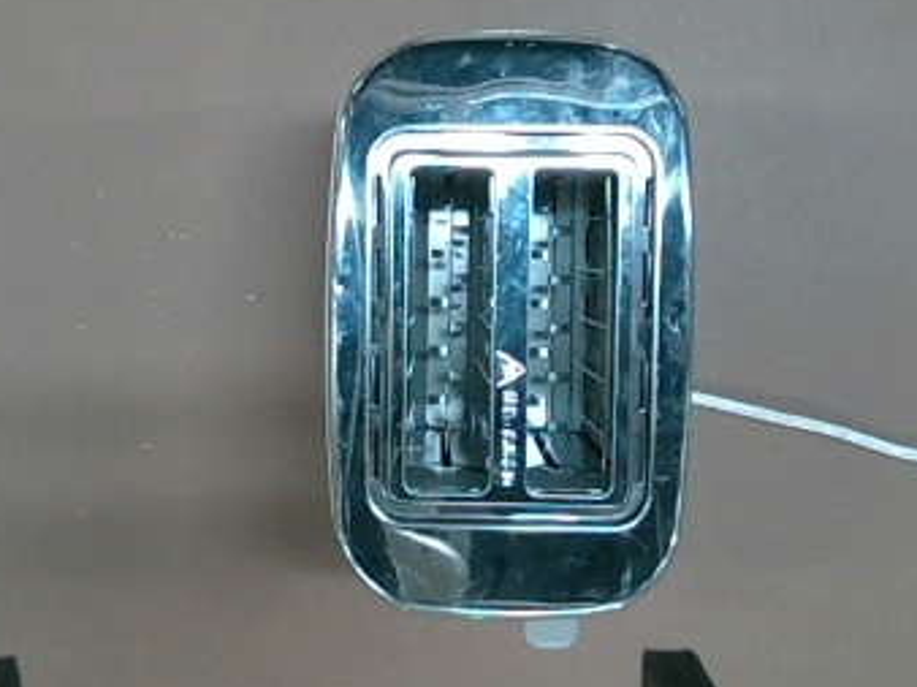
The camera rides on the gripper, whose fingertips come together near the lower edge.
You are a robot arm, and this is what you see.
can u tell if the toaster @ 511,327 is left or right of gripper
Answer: Right.
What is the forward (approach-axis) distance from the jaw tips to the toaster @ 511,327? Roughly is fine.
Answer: 11 in.
